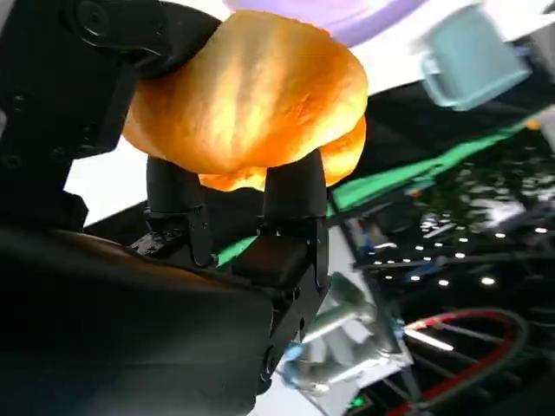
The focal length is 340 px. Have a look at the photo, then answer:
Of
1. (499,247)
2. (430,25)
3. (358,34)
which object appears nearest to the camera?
(358,34)

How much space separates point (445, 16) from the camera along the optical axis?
0.375 meters

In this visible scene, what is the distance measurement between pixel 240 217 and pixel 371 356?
1148 mm

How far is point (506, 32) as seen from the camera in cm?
51.7

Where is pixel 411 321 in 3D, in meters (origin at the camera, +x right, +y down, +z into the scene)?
(1.874, 1.548, 4.747)

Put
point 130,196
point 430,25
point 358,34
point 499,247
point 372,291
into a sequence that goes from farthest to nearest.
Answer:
point 499,247 → point 372,291 → point 130,196 → point 430,25 → point 358,34

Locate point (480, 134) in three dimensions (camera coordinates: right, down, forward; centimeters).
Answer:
(54.5, -20.6, 90.5)

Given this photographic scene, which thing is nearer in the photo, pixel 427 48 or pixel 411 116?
pixel 427 48

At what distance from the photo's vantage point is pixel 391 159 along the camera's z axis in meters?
0.879

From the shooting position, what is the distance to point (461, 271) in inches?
186.46

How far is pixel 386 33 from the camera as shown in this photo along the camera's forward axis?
34.8 centimetres

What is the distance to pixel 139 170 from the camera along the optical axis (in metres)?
0.405

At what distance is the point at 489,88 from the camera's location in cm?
37.8

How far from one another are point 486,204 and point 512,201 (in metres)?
0.307

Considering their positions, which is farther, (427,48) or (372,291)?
(372,291)

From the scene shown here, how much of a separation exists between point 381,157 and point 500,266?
474.5 centimetres

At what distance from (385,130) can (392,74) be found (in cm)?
42.1

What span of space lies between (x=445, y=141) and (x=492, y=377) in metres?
3.174

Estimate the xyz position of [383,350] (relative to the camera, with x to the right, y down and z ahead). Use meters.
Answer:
(0.476, 0.630, 1.523)

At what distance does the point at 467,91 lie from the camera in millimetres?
386

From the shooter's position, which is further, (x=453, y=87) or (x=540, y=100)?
(x=540, y=100)

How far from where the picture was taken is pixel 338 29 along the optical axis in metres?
0.271

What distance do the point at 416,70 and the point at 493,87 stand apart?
0.458 feet
